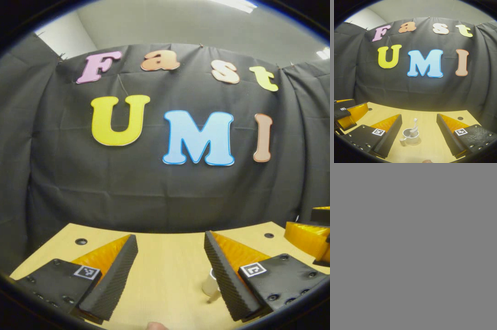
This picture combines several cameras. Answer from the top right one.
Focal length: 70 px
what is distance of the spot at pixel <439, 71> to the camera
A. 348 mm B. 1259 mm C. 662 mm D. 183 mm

C

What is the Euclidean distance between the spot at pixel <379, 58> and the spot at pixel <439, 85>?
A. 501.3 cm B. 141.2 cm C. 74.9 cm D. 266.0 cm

C

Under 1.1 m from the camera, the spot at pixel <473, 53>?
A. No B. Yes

B

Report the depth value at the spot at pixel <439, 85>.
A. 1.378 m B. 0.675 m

B

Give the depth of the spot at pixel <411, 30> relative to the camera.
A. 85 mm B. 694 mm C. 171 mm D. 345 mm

B

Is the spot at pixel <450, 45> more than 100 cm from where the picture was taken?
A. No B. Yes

A

